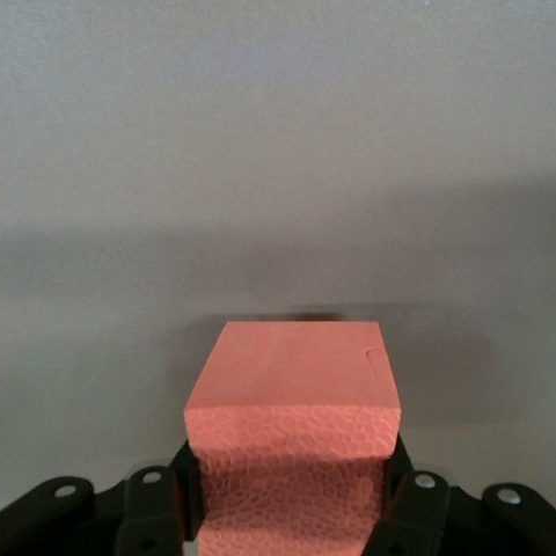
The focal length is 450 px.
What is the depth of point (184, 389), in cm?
23.1
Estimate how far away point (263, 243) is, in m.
0.206
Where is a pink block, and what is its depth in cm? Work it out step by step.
Location: (293, 408)
Edges: (189, 439), (395, 439)
Span in the image = 395 − 189 = 206 px
True span ≈ 5.7 cm
Distance = focal length × true span / span in the image = 450 × 5.7 / 206 = 12.5 cm
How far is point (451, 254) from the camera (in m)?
0.212
